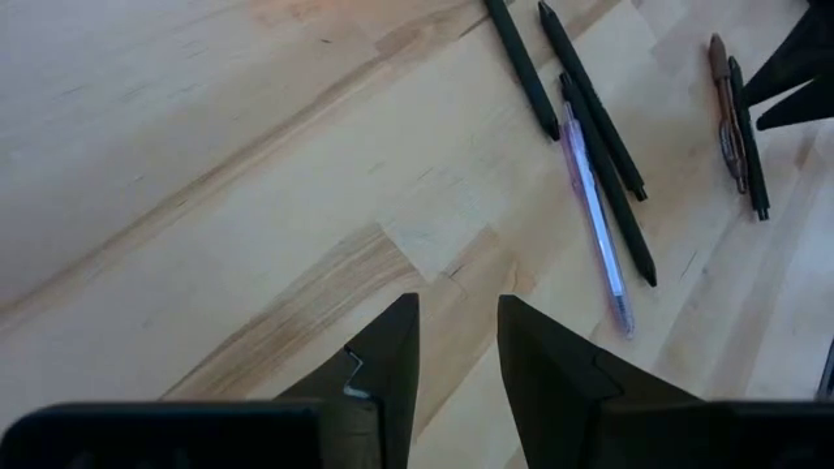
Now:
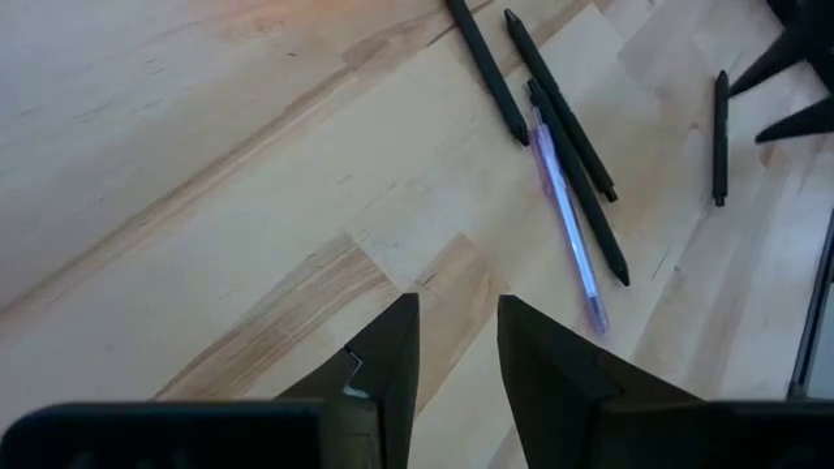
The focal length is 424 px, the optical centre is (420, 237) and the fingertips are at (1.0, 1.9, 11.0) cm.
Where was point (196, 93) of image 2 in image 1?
[230, 77]
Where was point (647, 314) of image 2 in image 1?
[673, 316]
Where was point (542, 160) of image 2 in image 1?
[572, 156]
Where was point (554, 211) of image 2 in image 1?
[582, 208]
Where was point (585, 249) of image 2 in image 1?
[613, 247]
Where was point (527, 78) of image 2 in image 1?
[559, 72]
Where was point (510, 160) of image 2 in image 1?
[540, 155]
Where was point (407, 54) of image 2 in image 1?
[439, 44]
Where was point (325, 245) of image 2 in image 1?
[354, 232]
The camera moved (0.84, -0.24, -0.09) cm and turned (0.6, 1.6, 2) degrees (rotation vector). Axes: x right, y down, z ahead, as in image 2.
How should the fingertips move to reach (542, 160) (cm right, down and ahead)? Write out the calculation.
In image 1: (572, 156)
Lens distortion: small
Without the rotation = (572, 156) rotated by (-0.6, -1.6, -2) degrees = (556, 156)
Shift in x = 556 - 542 = 14 px
Pixels from centre = 556 - 420 = 136 px
Depth = (focal length · move right - pixels from centre · move ahead) / shift = (424 · 0.84 - 136 · (-0.09)) / 14 = (356.16 - (-12.24)) / 14 = 368.4 / 14 = 26.3 cm
Right of the camera = (x - centre x) · depth / focal length = (542 - 420) · 26.3 / 424 = 7.6 cm
Down from the camera = (y - centre y) · depth / focal length = (160 - 237) · 26.3 / 424 = -4.8 cm
From the fingertips = (right, down, depth) - fingertips = (7.6, -4.8, 26.3) - (1.0, 1.9, 11.0) = (6.6, -6.7, 15.3) cm
Between the fingers? no
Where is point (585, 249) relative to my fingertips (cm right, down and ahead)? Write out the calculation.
In image 1: (613, 247)
Lens distortion: small
Without the rotation = (613, 247) rotated by (-0.6, -1.6, -2) degrees = (599, 245)
Shift in x = 599 - 585 = 14 px
Pixels from centre = 599 - 420 = 179 px
Depth = (focal length · move right - pixels from centre · move ahead) / shift = (424 · 0.84 - 179 · (-0.09)) / 14 = (356.16 - (-16.11)) / 14 = 372.27 / 14 = 26.6 cm
Right of the camera = (x - centre x) · depth / focal length = (585 - 420) · 26.6 / 424 = 10.4 cm
Down from the camera = (y - centre y) · depth / focal length = (249 - 237) · 26.6 / 424 = 0.8 cm
From the fingertips = (right, down, depth) - fingertips = (10.4, 0.8, 26.6) - (1.0, 1.9, 11.0) = (9.4, -1.1, 15.6) cm
Between the fingers? no
